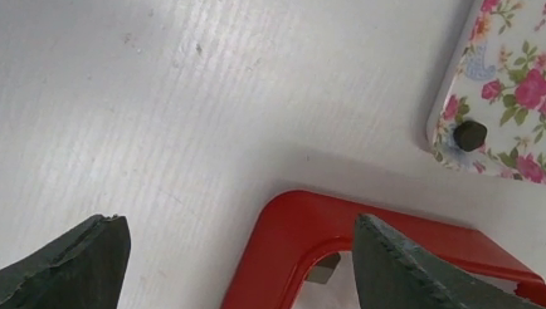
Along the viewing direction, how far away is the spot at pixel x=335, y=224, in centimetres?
28.5
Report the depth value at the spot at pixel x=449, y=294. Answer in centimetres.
9.0
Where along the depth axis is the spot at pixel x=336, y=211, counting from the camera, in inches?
11.9
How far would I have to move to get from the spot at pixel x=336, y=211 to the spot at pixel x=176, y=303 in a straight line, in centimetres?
11.0
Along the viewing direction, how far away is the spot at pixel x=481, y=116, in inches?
13.3
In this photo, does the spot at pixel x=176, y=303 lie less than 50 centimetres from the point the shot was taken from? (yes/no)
Yes
